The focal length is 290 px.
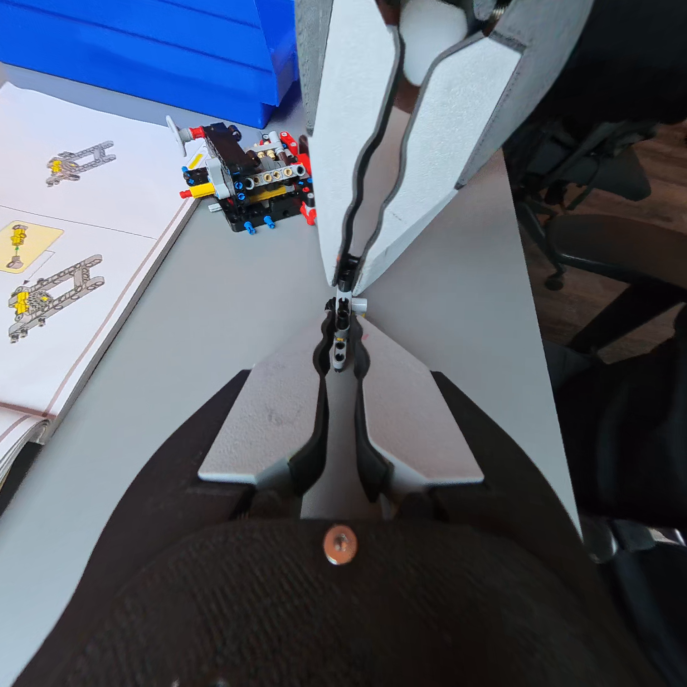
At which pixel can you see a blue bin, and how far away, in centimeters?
[148, 48], 24.8 centimeters

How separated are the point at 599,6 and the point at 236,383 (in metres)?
0.28

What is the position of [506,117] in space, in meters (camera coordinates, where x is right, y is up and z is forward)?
(0.056, 0.079, 0.100)

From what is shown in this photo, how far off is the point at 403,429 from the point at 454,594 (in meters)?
0.04

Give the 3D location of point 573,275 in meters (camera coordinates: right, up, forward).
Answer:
(1.024, 0.304, 1.284)

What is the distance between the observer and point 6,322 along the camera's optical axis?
0.529ft

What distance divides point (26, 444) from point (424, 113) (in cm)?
22.6

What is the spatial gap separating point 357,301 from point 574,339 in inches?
19.56

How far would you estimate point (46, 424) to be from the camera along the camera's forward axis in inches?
5.45

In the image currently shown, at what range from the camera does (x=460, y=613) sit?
0.139 feet

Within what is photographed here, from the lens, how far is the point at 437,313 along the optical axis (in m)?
0.21

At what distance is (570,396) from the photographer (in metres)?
0.30

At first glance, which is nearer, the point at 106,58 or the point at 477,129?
the point at 477,129

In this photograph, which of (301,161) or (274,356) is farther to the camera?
(301,161)

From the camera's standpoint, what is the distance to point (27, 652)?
0.354 ft

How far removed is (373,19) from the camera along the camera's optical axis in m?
0.10

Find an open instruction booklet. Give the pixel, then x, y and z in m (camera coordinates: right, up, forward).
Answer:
(74, 223), at (-0.186, 0.083, 0.200)

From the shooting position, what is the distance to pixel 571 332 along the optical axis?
1127 millimetres

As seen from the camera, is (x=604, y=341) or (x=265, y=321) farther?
(x=604, y=341)

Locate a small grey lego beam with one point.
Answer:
(339, 351)
